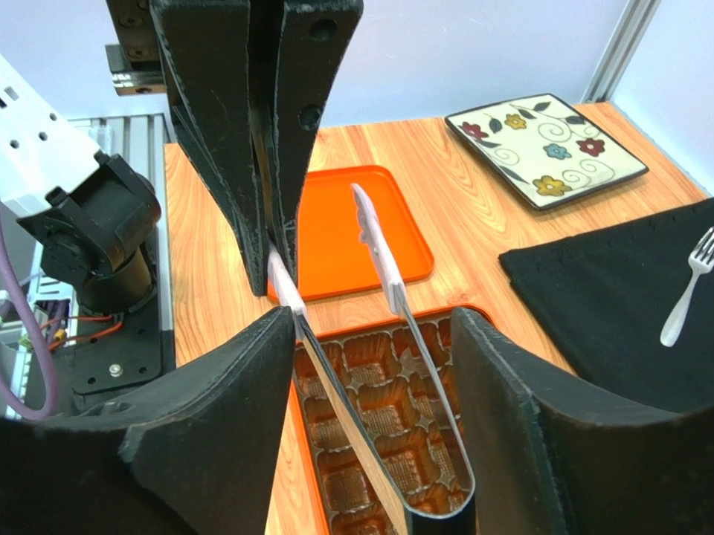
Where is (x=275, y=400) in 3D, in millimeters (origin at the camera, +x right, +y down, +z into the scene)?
(-20, 33, 119)

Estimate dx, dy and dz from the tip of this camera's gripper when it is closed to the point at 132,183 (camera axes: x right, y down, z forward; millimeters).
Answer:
(-180, -82, 230)

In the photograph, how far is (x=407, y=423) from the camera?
0.399 meters

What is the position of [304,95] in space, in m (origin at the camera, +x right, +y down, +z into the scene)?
(-0.016, -0.051, 0.144)

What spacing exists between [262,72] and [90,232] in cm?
26.9

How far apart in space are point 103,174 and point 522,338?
40.0cm

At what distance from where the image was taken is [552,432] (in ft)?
0.201

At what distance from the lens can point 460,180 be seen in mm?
627

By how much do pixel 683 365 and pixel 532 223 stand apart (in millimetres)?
224

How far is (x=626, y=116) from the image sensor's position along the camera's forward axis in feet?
2.547

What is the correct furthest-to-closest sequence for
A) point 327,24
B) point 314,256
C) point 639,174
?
point 639,174
point 314,256
point 327,24

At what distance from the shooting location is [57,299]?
0.464 meters

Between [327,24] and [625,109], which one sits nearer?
[327,24]

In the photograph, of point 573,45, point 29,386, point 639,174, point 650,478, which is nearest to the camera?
point 650,478

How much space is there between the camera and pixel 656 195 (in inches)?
25.17

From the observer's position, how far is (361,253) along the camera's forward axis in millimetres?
530

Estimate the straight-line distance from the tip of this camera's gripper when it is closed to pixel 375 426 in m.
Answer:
0.278

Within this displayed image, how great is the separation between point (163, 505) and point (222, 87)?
10.7cm

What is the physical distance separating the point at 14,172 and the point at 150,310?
0.564ft

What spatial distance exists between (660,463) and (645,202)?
695 millimetres

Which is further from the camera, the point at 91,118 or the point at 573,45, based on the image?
the point at 573,45

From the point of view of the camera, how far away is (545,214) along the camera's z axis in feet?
1.958

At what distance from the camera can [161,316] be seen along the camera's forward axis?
1.525 feet

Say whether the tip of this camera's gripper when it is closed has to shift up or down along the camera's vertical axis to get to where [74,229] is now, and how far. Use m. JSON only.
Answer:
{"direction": "up", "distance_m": 0.043}

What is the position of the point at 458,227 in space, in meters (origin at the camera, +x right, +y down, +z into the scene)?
(0.122, -0.048, 0.570)

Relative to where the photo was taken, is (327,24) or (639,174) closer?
(327,24)

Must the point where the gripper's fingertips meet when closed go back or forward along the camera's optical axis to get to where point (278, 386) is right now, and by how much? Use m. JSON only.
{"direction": "back", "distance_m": 0.027}
